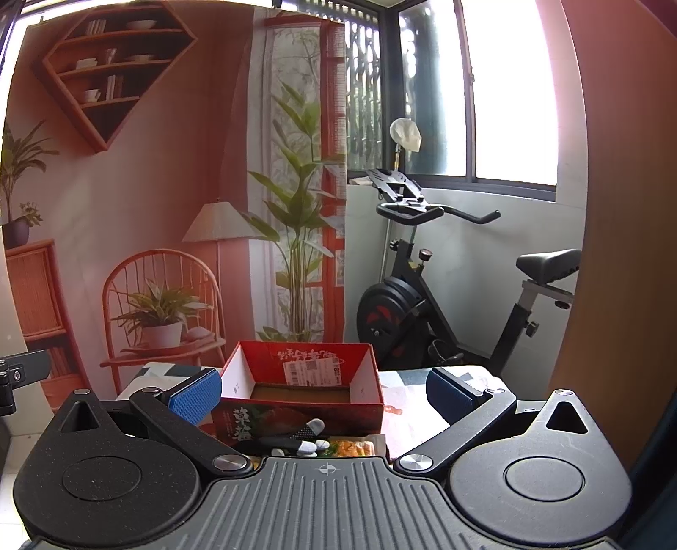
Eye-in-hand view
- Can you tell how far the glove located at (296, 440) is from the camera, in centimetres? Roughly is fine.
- about 46 cm
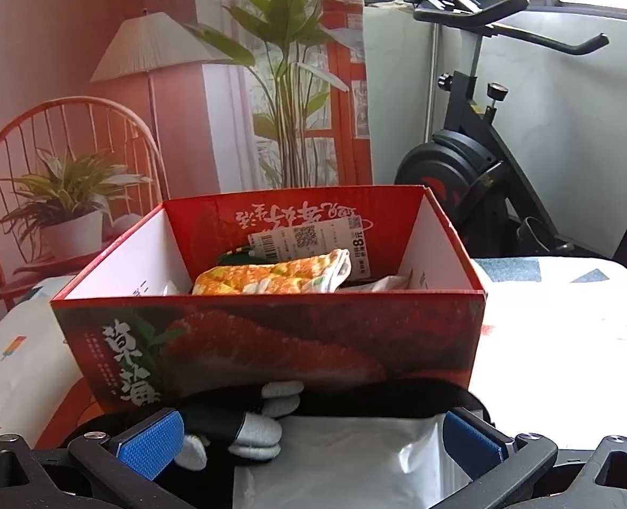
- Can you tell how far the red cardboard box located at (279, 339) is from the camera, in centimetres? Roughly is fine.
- about 25 cm
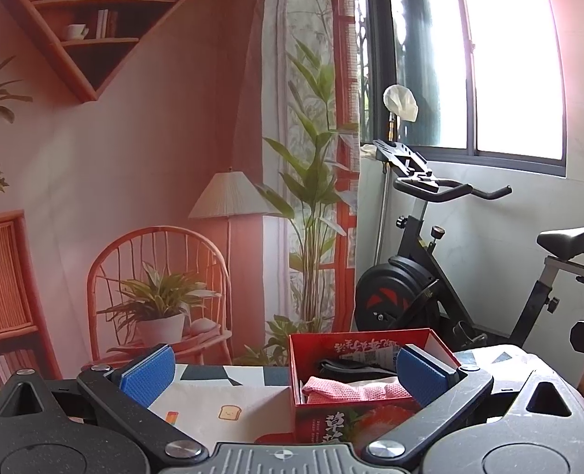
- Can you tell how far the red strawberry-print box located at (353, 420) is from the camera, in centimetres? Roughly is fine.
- about 47 cm
